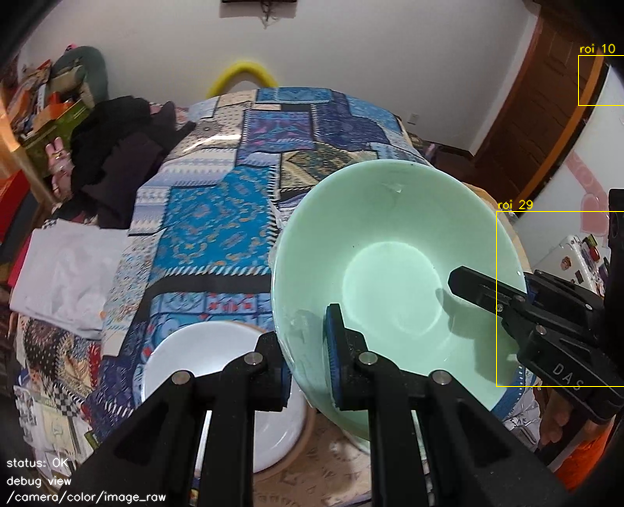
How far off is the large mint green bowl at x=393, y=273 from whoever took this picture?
0.147 metres.
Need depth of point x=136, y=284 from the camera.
0.318 metres.
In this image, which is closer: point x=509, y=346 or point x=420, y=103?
Point x=509, y=346.
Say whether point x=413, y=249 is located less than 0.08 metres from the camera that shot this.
No.
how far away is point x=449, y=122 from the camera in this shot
1.634 metres.
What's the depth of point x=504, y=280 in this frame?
0.116 metres.
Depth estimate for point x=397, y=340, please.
0.133 metres.
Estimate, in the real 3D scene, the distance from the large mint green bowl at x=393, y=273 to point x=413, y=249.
0.024 metres.
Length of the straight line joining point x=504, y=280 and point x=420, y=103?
1.925 metres.
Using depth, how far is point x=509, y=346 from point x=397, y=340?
0.074 metres.
